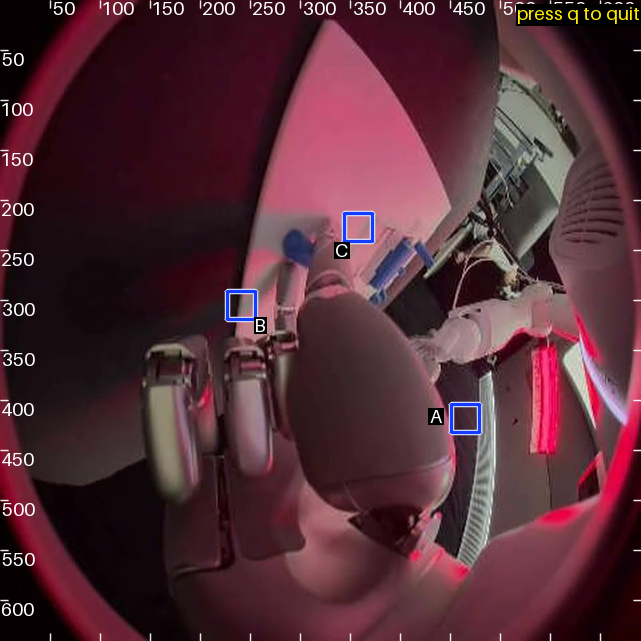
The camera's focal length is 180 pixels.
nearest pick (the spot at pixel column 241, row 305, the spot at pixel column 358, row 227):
spot at pixel column 241, row 305
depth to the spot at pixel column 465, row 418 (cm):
152.3
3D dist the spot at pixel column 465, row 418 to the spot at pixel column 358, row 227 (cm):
238.0
